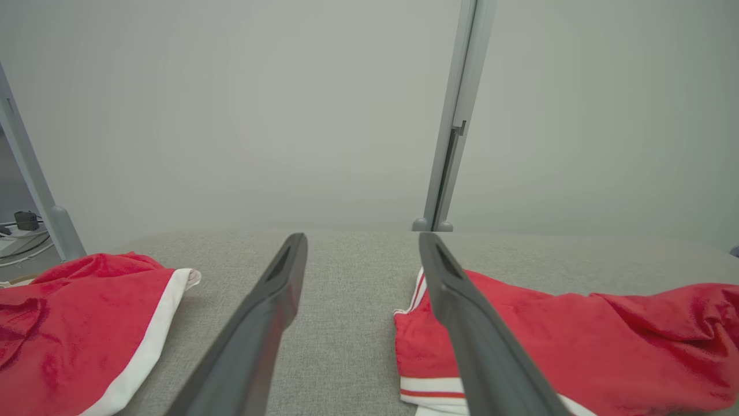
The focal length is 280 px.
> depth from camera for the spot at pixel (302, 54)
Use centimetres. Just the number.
58.5
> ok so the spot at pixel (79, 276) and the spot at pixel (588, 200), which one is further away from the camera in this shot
spot at pixel (588, 200)
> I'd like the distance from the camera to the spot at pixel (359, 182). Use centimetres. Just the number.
72.7
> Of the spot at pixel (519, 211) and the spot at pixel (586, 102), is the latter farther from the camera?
no
